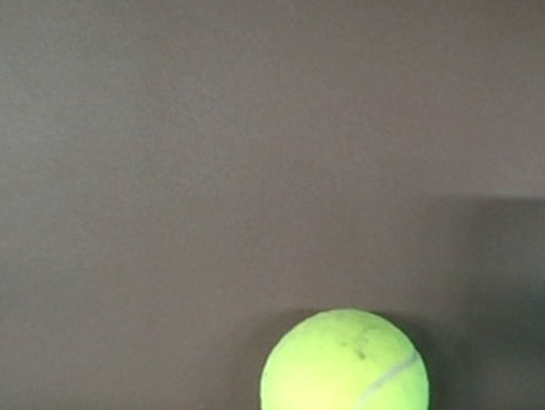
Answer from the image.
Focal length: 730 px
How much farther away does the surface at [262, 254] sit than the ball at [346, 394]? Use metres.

0.075 metres.

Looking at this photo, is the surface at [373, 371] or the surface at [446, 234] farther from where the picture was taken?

The surface at [446, 234].

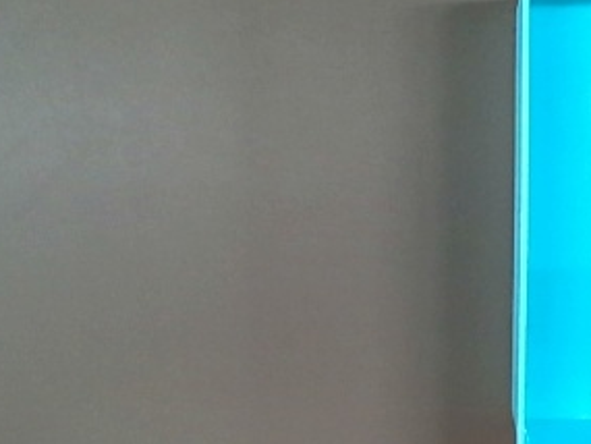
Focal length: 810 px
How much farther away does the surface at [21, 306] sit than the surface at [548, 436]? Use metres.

0.087 metres.

